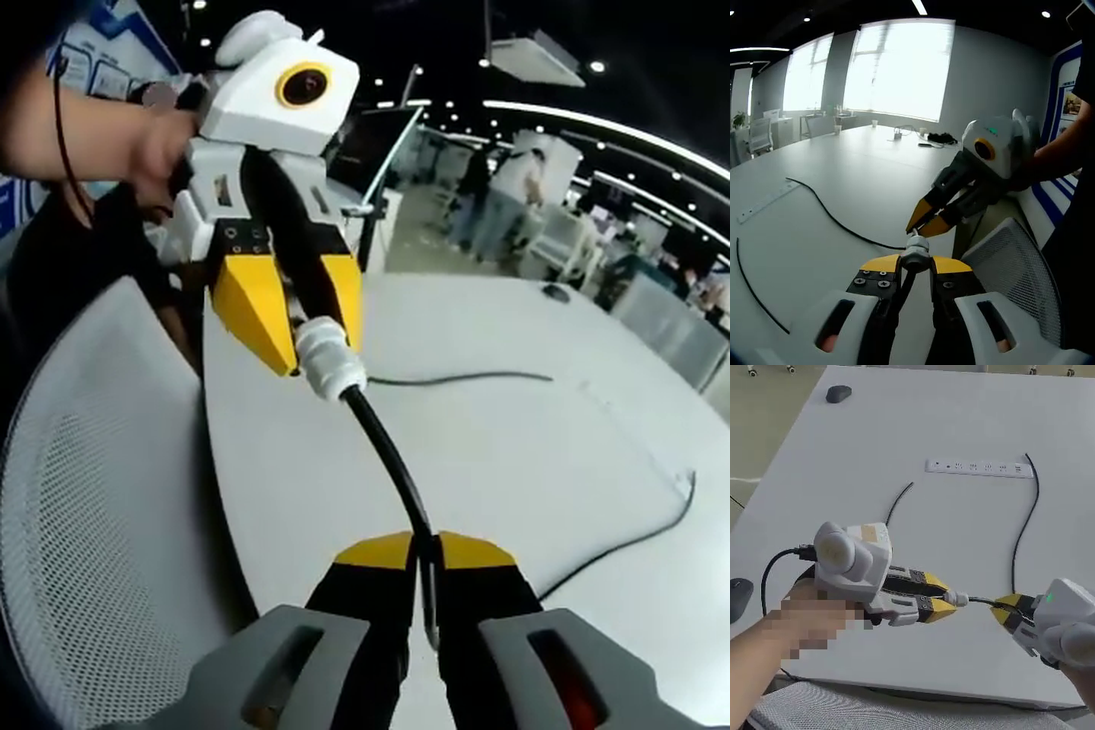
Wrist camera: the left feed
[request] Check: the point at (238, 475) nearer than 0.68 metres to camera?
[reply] Yes.
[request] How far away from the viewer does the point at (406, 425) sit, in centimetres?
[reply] 36.6 centimetres.
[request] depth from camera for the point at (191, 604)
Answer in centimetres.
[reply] 17.0 centimetres.
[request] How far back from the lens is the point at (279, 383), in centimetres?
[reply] 38.9 centimetres.
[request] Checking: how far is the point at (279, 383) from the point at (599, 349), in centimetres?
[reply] 72.8 centimetres.
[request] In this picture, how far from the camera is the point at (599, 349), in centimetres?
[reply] 64.3 centimetres.
